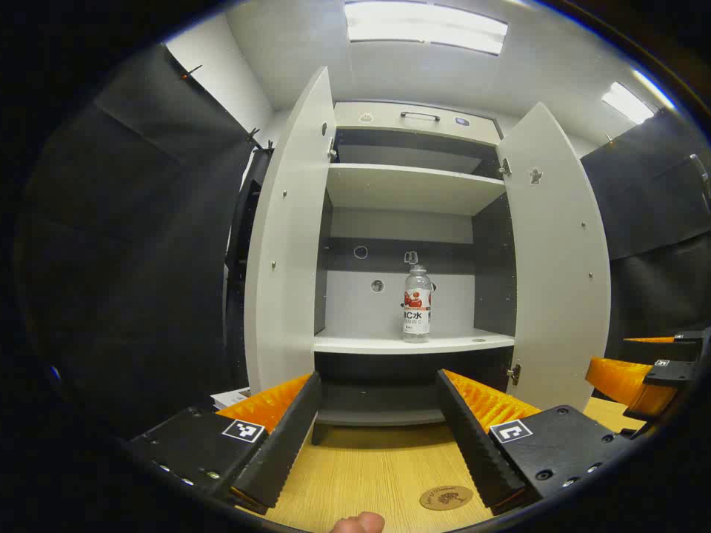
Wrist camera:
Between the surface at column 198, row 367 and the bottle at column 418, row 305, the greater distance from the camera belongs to the surface at column 198, row 367.
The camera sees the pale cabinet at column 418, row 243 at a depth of 0.740 metres.
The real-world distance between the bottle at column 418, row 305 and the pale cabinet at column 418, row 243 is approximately 0.311 metres.
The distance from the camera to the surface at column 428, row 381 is 0.655 metres.
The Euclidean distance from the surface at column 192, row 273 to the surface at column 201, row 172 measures 0.435 metres.
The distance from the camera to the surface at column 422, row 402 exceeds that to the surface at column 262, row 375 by 0.309 metres.
